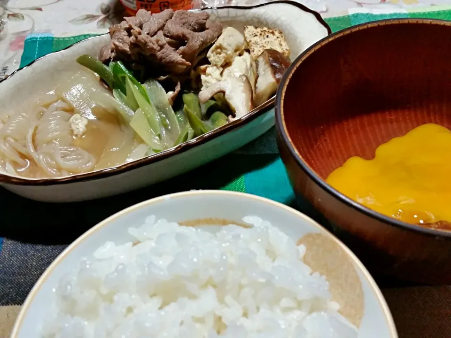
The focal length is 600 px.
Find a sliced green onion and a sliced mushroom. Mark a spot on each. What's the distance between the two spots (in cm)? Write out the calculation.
Sliced green onion: at (146, 108), depth: about 36.3 cm
Sliced mushroom: at (269, 74), depth: about 35.1 cm
Gap in the image plane: about 7.6 cm
Depth gap = 36.3 - 35.1 = 1.2 cm
Total distance = sqrt(gap in the image plane^2 + depth gap^2) = sqrt(7.6^2 + 1.2^2) = 7.7 cm
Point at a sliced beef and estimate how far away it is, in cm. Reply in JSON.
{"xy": [161, 39], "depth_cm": 36.7}
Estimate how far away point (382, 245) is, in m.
0.258
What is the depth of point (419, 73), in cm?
32.8
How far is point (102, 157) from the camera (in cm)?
35.6
